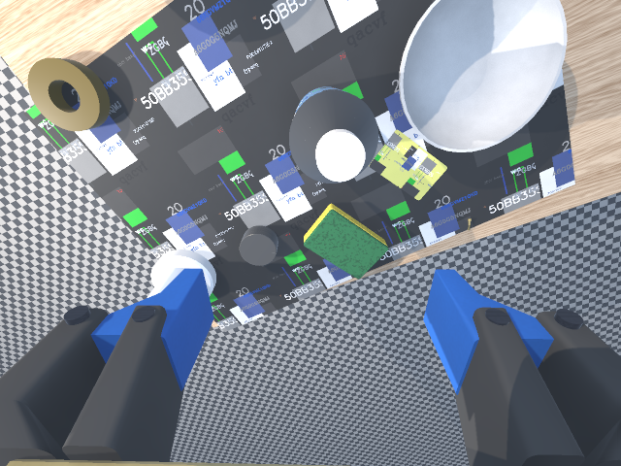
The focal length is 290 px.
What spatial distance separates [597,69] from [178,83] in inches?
18.26

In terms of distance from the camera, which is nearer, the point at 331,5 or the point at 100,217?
the point at 331,5

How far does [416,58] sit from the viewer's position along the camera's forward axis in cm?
30.6

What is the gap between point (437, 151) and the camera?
1.192ft

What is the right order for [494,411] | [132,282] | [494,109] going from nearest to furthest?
[494,411]
[494,109]
[132,282]

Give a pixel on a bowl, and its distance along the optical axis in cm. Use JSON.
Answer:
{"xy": [480, 69], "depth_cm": 31.8}

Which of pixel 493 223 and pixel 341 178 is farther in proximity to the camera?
pixel 493 223

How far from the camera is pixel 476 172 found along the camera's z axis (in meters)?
0.376

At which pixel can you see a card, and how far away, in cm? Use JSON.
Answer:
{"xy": [408, 165], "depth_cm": 37.0}

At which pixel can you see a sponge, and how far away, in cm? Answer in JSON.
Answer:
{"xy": [344, 242], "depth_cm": 39.3}

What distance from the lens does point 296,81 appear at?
326mm

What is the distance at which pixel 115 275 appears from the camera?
124.4 cm

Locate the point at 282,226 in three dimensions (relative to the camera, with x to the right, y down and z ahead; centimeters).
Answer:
(-3.9, -0.9, 41.0)

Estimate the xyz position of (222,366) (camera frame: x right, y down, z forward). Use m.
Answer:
(-0.453, 0.689, 1.514)

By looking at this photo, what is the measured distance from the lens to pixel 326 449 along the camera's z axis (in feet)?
6.200

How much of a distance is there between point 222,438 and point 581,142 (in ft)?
7.207

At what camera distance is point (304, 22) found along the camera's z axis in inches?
11.88

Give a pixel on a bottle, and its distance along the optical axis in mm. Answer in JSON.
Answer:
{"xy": [337, 144], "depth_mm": 174}

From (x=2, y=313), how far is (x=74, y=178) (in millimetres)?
846

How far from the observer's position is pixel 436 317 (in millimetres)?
82

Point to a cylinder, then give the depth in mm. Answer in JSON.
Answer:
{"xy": [259, 246], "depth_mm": 395}

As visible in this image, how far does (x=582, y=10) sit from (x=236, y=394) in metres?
1.865
